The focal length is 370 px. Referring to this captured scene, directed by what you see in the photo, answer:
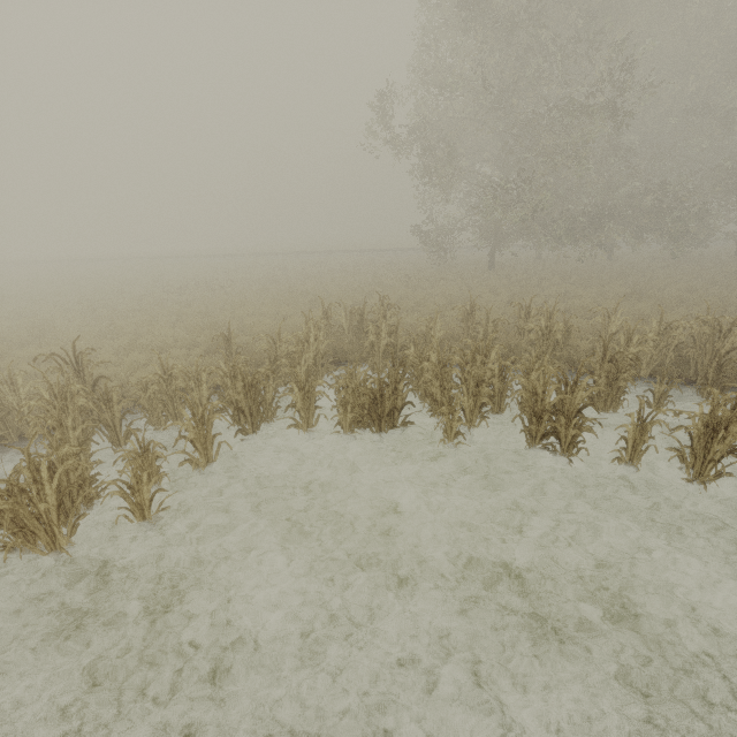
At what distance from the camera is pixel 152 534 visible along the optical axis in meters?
5.56

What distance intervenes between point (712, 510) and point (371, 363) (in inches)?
280

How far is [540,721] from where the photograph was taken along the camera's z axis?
3547 millimetres

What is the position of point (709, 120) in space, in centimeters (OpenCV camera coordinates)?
(1737, -1263, 1875)

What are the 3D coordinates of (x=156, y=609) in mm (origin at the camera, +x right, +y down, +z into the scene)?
(-2682, 3046, 4652)

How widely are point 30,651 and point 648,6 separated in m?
29.6

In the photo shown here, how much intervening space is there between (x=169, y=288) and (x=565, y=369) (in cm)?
2084

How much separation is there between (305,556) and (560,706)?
3351 mm

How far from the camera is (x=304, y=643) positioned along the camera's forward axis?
4.27 m

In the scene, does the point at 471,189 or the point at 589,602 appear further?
the point at 471,189

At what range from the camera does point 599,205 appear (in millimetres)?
19375

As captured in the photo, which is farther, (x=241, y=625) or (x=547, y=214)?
(x=547, y=214)

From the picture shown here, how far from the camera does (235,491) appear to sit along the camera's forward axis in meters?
6.51

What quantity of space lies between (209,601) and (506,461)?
5.37m

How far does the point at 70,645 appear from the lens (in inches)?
168

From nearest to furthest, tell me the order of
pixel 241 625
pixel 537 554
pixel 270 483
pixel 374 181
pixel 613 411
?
pixel 241 625 < pixel 537 554 < pixel 270 483 < pixel 613 411 < pixel 374 181

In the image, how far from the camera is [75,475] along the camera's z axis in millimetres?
5418

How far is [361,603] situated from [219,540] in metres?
2.38

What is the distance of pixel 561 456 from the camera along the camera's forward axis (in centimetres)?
657

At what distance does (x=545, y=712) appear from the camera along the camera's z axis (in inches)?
142

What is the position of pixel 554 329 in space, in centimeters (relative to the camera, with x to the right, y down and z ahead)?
(435, -90, 861)

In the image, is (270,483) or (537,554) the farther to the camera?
(270,483)

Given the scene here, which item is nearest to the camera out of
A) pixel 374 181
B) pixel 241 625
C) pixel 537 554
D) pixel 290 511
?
pixel 241 625
